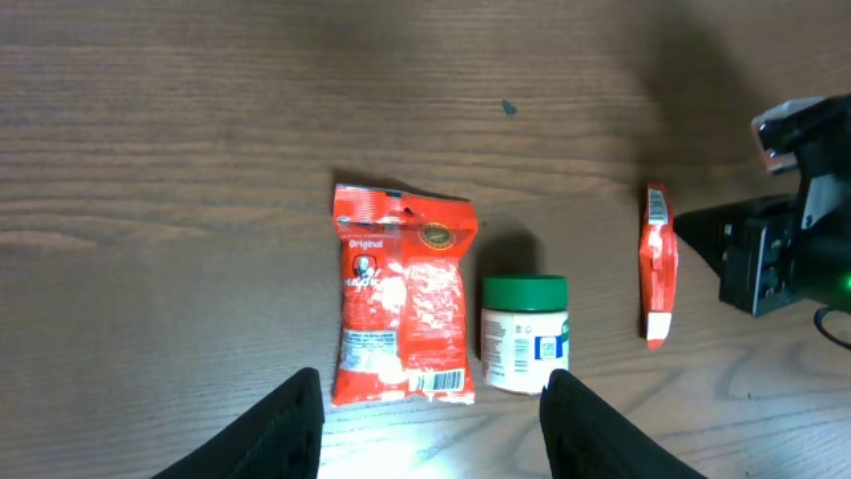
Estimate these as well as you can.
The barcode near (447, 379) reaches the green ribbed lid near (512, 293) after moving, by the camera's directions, 4.7 cm to the right, 6.8 cm up and 1.3 cm back.
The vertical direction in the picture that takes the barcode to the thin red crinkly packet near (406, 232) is up.
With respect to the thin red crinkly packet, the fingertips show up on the right side of the frame.
